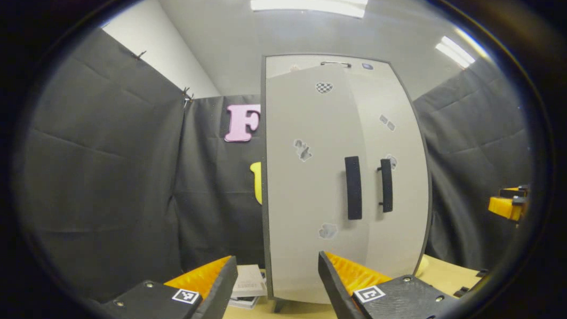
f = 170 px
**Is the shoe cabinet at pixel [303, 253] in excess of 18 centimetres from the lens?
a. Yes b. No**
a

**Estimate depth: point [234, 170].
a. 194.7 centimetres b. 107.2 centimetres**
b

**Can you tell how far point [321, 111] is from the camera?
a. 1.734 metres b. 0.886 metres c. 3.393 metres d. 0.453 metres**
d

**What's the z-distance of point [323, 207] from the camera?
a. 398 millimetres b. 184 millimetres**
a

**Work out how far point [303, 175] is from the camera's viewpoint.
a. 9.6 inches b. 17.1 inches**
b

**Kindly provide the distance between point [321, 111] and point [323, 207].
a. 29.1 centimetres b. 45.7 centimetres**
a

